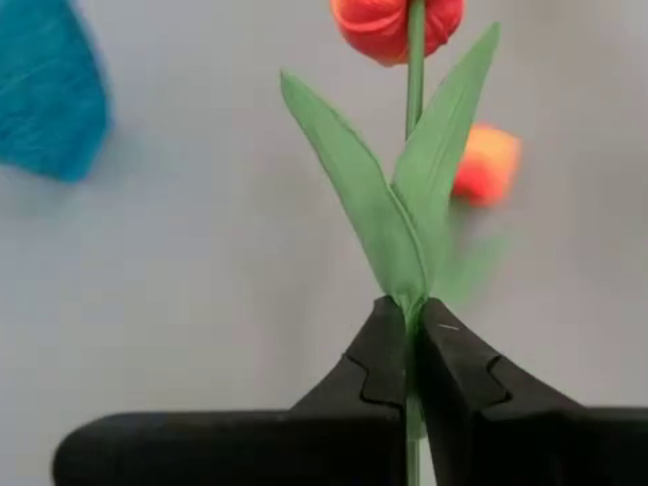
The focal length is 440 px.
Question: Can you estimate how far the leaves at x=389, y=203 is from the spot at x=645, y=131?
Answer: The segment joining the spot at x=645, y=131 and the leaves at x=389, y=203 has a length of 9.5 inches.

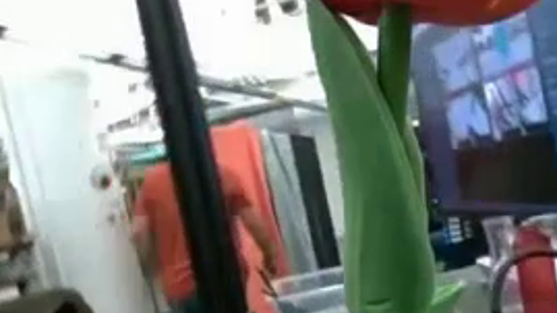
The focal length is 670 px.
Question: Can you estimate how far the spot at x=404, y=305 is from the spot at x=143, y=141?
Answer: The segment joining the spot at x=143, y=141 and the spot at x=404, y=305 has a length of 175.3 inches.

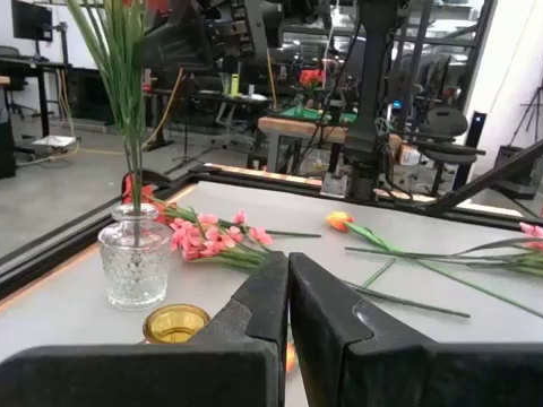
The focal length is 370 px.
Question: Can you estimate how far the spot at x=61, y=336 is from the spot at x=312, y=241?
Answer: The segment joining the spot at x=312, y=241 and the spot at x=61, y=336 has a length of 14.5 inches.

